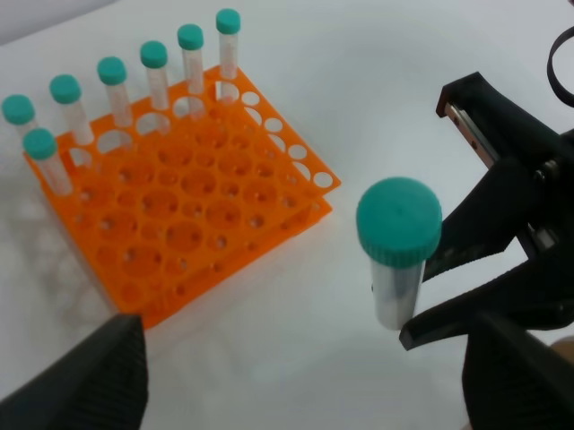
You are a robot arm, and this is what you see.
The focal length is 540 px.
Between point (326, 161) and point (436, 23), how much farther out is the latter?
Answer:
Close to 10.8 centimetres.
Report the depth difference of point (248, 21) with respect to point (252, 127).
Answer:
My estimate is 8.1 centimetres.
Depth estimate for point (413, 189), please.
Answer:
Roughly 15.0 centimetres from the viewpoint.
